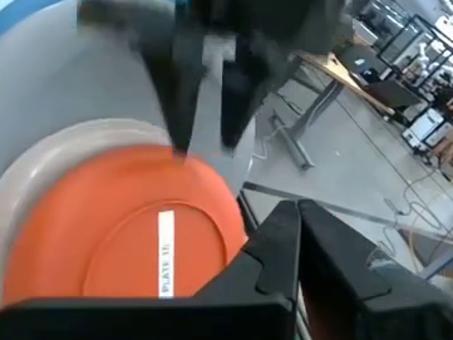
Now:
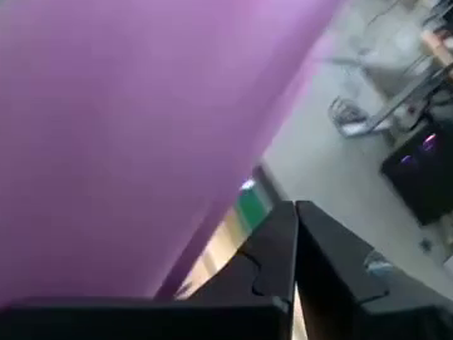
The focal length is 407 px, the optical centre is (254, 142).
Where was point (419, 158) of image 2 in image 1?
out of view
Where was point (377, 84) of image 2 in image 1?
[412, 249]
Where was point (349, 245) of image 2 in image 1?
on the gripper
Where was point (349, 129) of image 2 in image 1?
hidden
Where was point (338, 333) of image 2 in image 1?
on the gripper
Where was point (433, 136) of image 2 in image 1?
out of view
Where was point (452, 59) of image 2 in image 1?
out of view
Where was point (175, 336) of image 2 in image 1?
on the gripper
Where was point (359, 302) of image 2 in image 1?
on the gripper
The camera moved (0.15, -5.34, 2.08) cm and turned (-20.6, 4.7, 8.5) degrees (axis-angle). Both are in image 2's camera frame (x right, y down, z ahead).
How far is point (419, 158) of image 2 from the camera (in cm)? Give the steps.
Match in image 1: out of view, so can't triangulate
Depth by eye ~ 244.1 cm
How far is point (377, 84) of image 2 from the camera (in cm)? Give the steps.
Match in image 1: (412, 249)
Lens distortion: small
With the camera's turn undone = (412, 249) rotated by (20.6, -4.7, -8.5) degrees = (375, 79)
Disparity in y = 79 - 84 = -5 px, too small to triangulate
Depth by eye ~ 346.3 cm
